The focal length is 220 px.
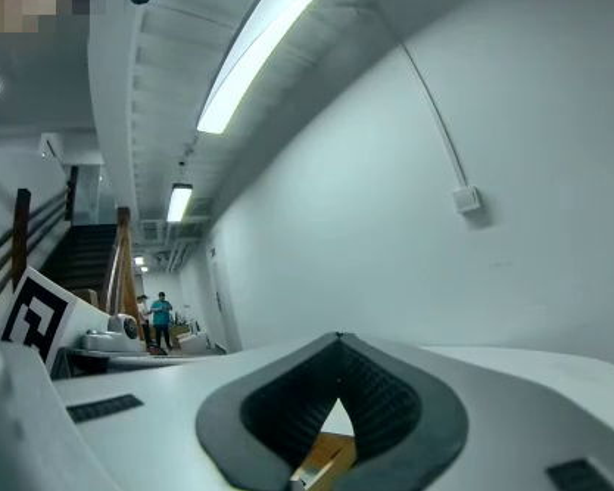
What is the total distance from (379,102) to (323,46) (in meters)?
0.70

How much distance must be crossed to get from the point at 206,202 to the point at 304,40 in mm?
2891

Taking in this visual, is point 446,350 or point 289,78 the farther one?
point 289,78

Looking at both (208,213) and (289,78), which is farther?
(208,213)

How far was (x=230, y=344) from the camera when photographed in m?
3.49

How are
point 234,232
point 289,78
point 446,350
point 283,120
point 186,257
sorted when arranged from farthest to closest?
point 186,257
point 234,232
point 283,120
point 289,78
point 446,350

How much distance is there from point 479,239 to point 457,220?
0.12 meters

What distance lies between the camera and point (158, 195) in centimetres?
282.4

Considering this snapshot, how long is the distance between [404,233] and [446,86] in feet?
2.25

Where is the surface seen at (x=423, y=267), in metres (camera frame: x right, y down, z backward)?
(0.505, 0.104, -0.887)

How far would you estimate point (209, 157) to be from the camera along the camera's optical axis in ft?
7.44

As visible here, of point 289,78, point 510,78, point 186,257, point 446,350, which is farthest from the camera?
point 186,257

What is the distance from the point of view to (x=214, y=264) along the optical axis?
3612 millimetres

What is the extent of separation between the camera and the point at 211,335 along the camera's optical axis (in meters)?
4.55

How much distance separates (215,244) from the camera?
340.6 centimetres

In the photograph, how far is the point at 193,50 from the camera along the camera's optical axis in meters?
1.04

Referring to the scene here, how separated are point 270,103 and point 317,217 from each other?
1100 mm

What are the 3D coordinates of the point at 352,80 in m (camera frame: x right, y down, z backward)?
(0.234, -0.953, -1.069)

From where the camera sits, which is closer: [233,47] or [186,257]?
[233,47]

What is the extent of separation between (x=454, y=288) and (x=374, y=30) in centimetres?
142.7

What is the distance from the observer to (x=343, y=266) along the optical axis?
4.211 ft

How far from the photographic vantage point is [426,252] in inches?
34.20

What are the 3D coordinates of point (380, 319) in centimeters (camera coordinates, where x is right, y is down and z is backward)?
(37.8, 39.6, -110.6)
